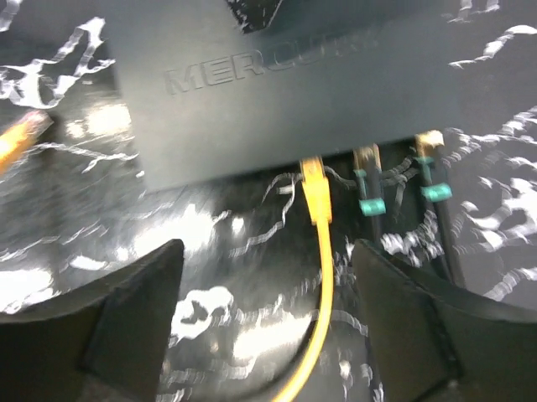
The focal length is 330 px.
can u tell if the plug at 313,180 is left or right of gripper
Confirmed: right.
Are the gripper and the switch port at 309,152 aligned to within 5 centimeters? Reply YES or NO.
YES
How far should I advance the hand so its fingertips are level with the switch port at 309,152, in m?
0.042 meters or so.
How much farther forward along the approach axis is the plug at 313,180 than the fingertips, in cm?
3.9 centimeters ahead.
